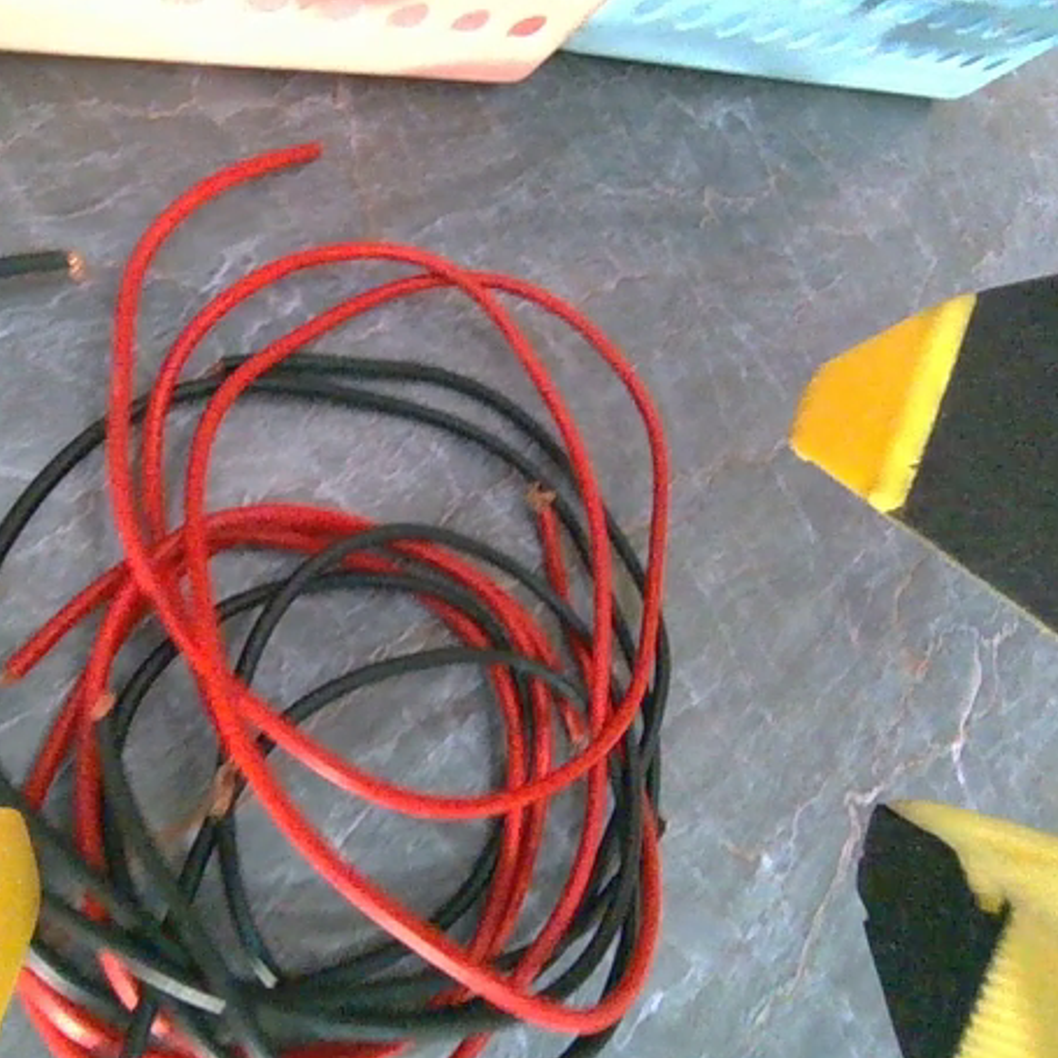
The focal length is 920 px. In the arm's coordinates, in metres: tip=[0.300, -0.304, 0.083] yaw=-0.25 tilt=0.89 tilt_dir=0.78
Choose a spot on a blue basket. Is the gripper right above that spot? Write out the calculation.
Blue basket: pixel (928, 24)
Spot straight below the gripper: (296, 832)
Offset right in the picture ≈ 0.172 m
Offset up in the picture ≈ 0.206 m
Picture right, in the arm's axes = (cos(yaw), sin(yaw)) = (cos(-0.25), sin(-0.25)) = (0.969, -0.247)
Picture up, in the arm's axes = (-sin(yaw), cos(yaw)) = (0.247, 0.969)
Move = offset right × picture right + offset up × picture up = 0.172 × (0.969, -0.247) + 0.206 × (0.247, 0.969) = (0.218, 0.157) m
Target = tip + move = (0.300, -0.304) + (0.218, 0.157) = (0.518, -0.147) m
Length of the move = √(0.218² + 0.157²) = 0.269 m
Lined up (within 0.02 m)? 0.269 ≥ 0.02, so no
